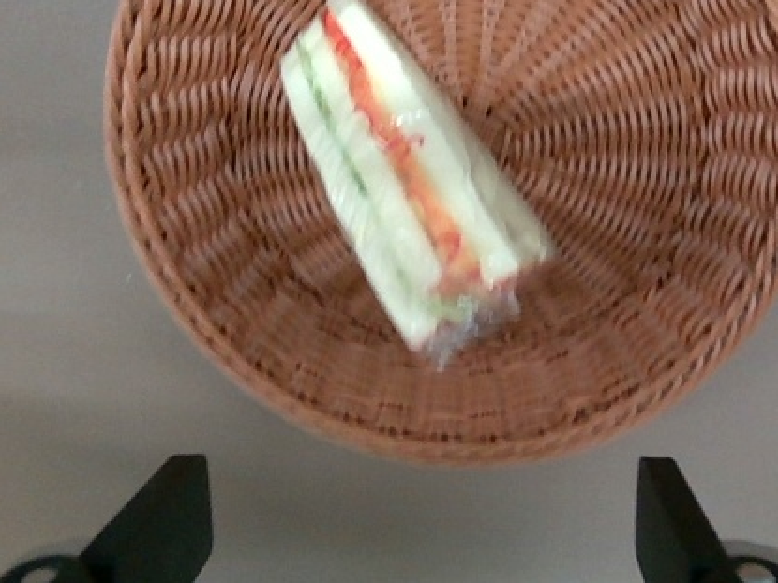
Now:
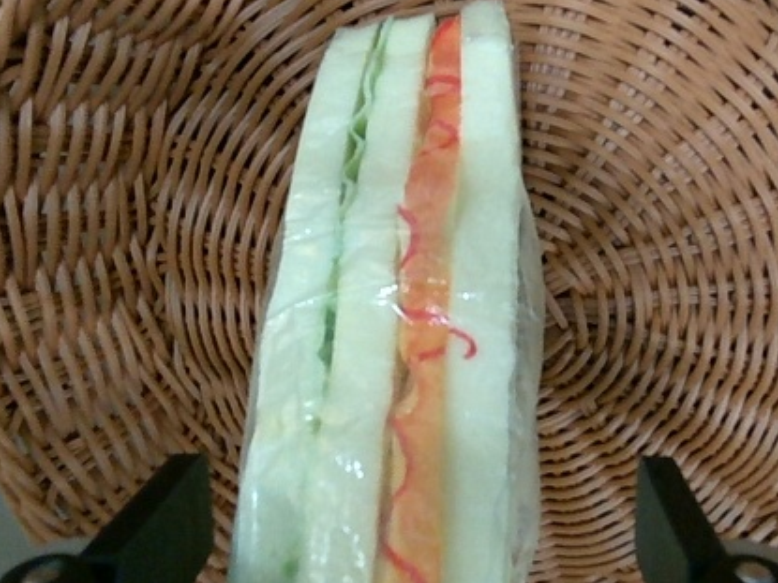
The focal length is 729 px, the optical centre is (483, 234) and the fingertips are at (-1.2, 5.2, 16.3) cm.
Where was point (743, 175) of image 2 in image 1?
[582, 4]
